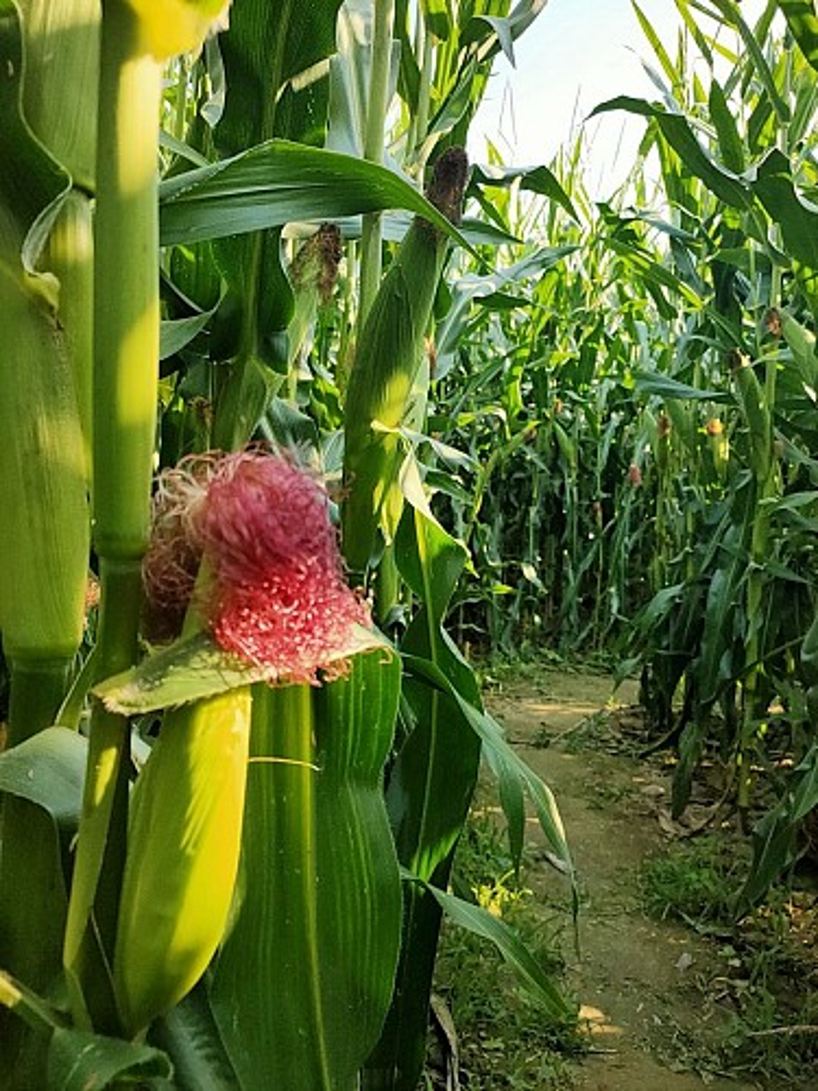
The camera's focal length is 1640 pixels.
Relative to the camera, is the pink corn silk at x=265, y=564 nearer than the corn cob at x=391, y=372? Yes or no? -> yes
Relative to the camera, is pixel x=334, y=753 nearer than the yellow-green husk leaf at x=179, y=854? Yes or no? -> no
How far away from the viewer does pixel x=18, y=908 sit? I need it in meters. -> 0.818 m.
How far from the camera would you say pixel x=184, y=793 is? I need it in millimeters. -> Depth: 757 mm.
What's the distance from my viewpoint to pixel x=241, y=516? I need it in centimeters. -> Depth: 76.3 cm.
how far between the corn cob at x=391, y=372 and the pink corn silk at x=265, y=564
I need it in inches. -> They're about 13.0 in apart.
